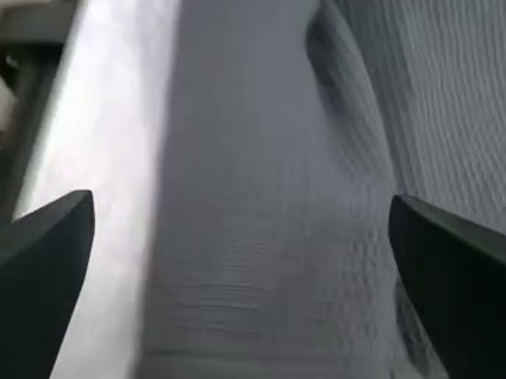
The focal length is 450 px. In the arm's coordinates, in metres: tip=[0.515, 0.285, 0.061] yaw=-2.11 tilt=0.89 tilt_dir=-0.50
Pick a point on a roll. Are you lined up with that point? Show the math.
Roll: pixel (243, 225)
Going straight down, the gripper lands at: (238, 263)
Error right in the picture ≈ 0.002 m
Error up in the picture ≈ 0.014 m
Picture right, in the arm's axes = (cos(yaw), sin(yaw)) = (cos(-2.11), sin(-2.11)) = (-0.513, -0.858)
Picture up, in the arm's axes = (-sin(yaw), cos(yaw)) = (0.858, -0.513)
Move = error right * picture right + error up * picture up = 0.002 * (-0.513, -0.858) + 0.014 * (0.858, -0.513) = (0.011, -0.009) m
New position = tip + move = (0.515, 0.285) + (0.011, -0.009) = (0.526, 0.276) m
Distance to move = sqrt(0.011^2 + (-0.009)^2) = 0.014 m
Lined up (within 0.02 m)? 0.014 < 0.02, so yes
